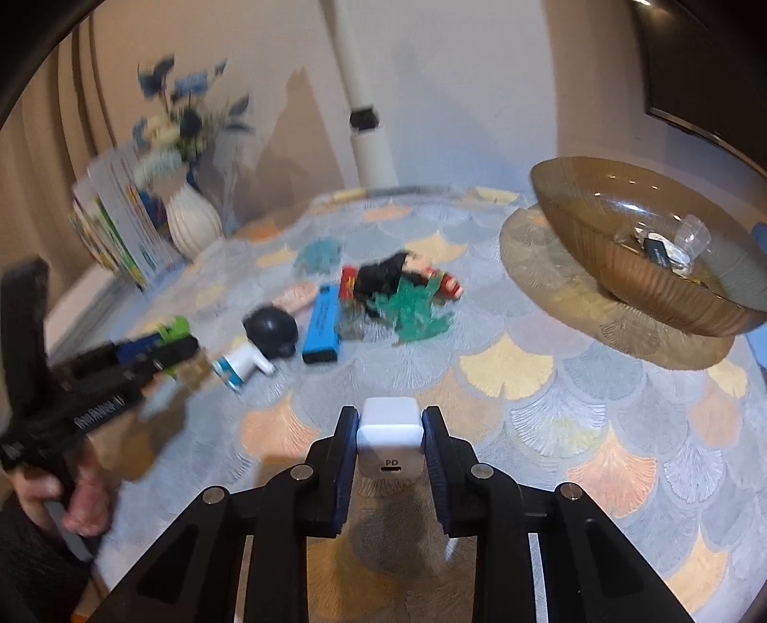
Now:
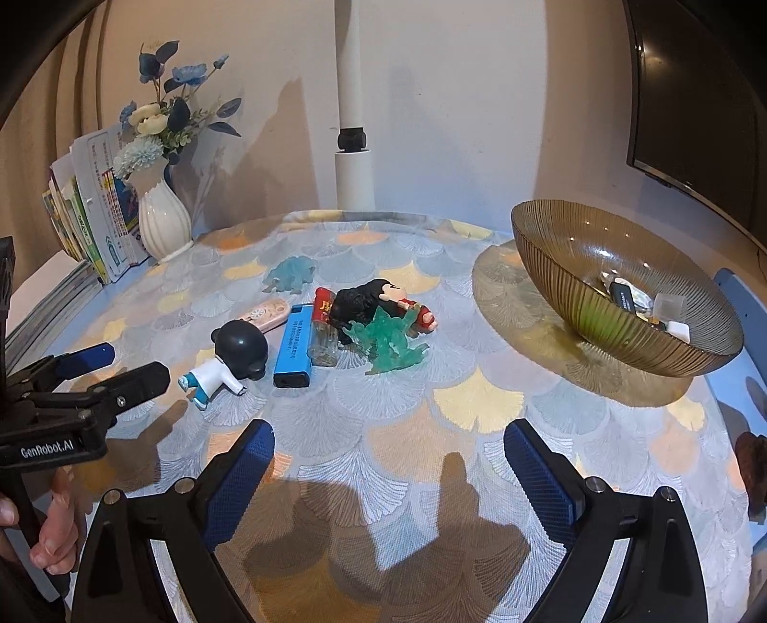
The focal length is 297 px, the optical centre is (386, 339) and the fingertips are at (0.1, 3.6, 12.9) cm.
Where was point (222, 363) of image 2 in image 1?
[253, 347]
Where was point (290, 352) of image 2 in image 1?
[318, 331]
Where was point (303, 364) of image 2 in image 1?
[331, 341]
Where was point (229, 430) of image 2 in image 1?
[262, 409]
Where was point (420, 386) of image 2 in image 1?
[446, 355]
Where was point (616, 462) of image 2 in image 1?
[652, 431]
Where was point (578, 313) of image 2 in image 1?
[608, 272]
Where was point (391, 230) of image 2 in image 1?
[416, 202]
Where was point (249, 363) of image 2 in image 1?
[279, 344]
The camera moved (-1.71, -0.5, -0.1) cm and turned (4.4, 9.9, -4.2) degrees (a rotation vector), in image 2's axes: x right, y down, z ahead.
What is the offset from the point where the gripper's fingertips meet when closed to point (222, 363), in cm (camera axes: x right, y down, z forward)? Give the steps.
Same point in image 1: (253, 347)
Lens distortion: too large to triangulate
Depth by eye ≈ 17.9 cm
Right of the camera ≈ -11.2 cm
Down from the camera ≈ 1.7 cm
From the fingertips = (right, down, depth) − fingertips = (-11.2, 1.7, 17.9) − (0.1, 3.6, 12.9) = (-11.3, -1.9, 5.0) cm
Between the fingers? no
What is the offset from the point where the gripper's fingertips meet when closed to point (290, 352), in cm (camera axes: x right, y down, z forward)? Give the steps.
Same point in image 1: (318, 331)
Lens distortion: too large to triangulate
Depth by eye ≈ 19.5 cm
Right of the camera ≈ -6.6 cm
Down from the camera ≈ 1.0 cm
From the fingertips = (right, down, depth) − fingertips = (-6.6, 1.0, 19.5) − (0.1, 3.6, 12.9) = (-6.7, -2.6, 6.6) cm
Between the fingers? no
